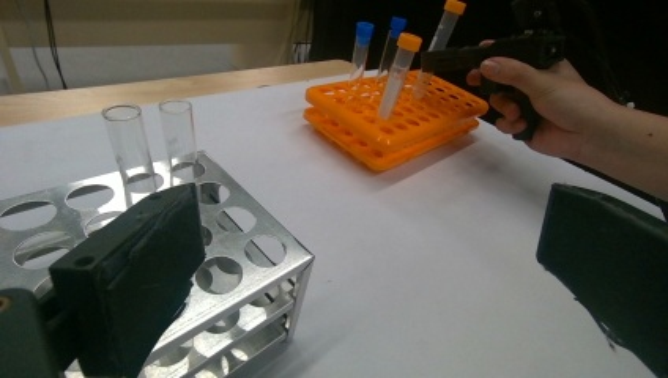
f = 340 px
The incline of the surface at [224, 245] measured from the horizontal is 3°.
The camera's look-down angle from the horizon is 37°.
